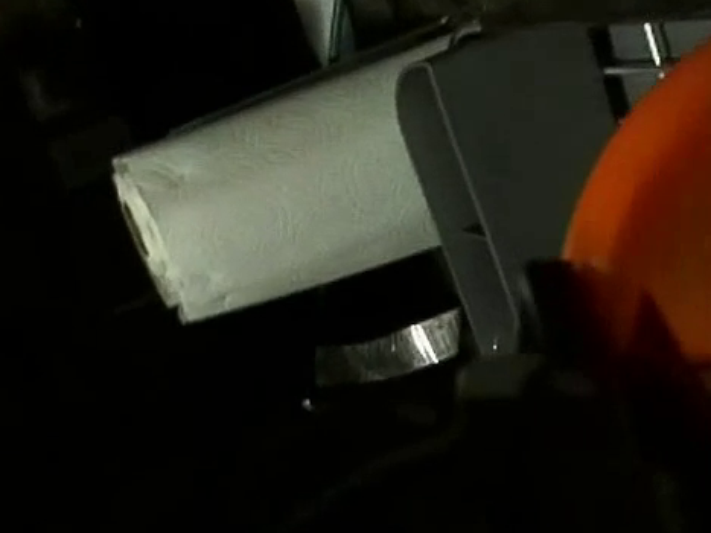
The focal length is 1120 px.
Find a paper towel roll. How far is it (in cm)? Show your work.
Position in the image: (273, 198)
Endpoints: (277, 96), (337, 278)
Apparent size = √((337 - 277)² + (278 - 96)²) = 192 px
Actual size ≈ 13.8 cm
Distance = focal length · actual size / apparent size = 1120 · 13.8 / 192 = 80.5 cm
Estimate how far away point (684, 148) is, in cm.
15.0
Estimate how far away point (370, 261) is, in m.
0.824
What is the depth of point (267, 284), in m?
0.786
